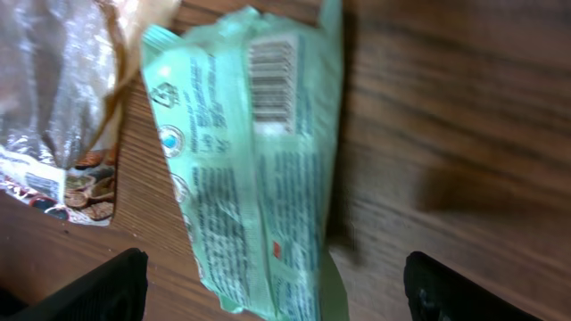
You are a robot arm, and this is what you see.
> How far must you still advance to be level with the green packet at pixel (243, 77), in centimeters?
Looks like 2.3 cm.
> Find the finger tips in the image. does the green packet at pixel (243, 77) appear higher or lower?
The green packet at pixel (243, 77) is higher in the image.
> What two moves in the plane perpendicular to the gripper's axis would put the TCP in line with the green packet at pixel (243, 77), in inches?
The in-plane displacement from the gripper axis to the green packet at pixel (243, 77) amounts to 0.5 in to the left and 2.2 in up.
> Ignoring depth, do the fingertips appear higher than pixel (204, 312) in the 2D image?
Yes.
